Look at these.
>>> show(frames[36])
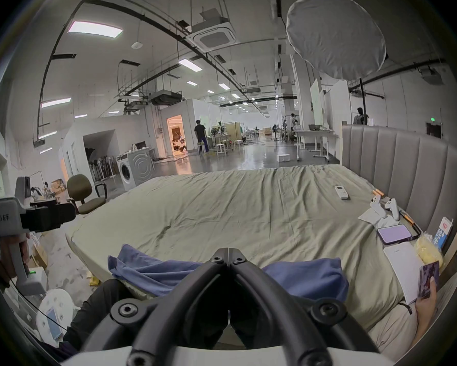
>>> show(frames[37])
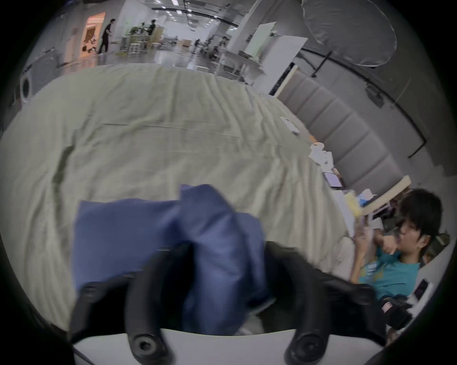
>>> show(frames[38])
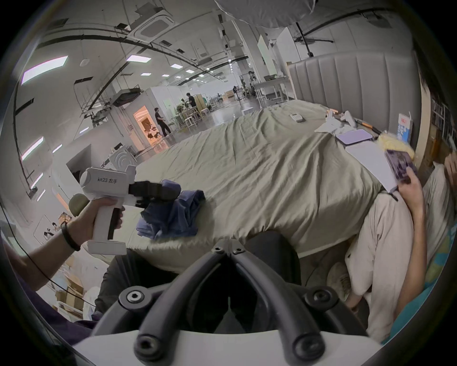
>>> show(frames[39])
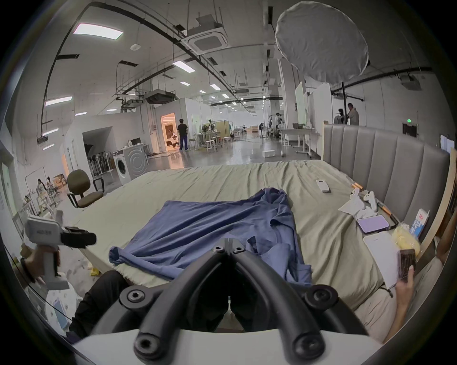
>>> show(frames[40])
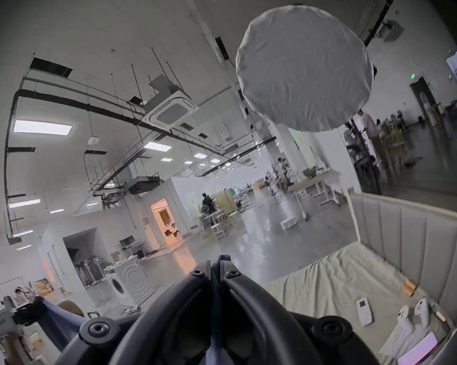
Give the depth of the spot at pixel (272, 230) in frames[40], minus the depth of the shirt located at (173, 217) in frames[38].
3.20 m.
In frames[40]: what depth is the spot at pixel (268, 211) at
5.25 m.
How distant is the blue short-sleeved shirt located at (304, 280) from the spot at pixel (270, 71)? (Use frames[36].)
8.66 m.
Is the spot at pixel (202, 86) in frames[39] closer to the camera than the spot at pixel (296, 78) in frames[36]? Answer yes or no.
No.
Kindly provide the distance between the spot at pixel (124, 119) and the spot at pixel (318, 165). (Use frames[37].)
0.82 m.
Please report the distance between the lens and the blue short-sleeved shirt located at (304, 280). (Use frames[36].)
0.21 m.
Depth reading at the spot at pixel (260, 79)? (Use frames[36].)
6.46 m.
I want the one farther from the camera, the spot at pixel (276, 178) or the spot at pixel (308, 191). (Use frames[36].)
The spot at pixel (276, 178).
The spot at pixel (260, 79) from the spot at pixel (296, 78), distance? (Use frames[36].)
2.61 m.
